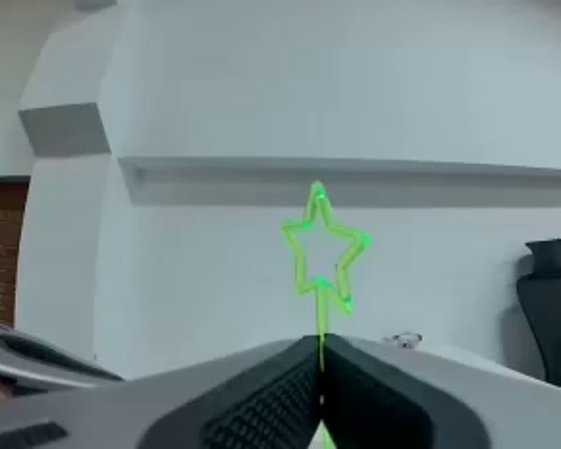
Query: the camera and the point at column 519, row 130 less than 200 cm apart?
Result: Yes.
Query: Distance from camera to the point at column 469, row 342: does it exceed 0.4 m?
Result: Yes.
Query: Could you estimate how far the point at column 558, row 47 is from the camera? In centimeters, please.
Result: About 117.4 cm.
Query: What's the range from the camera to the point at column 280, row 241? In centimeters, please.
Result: About 117.7 cm.
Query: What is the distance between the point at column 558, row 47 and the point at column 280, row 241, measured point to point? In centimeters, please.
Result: About 216.7 cm.
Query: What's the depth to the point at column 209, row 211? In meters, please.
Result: About 1.211 m.
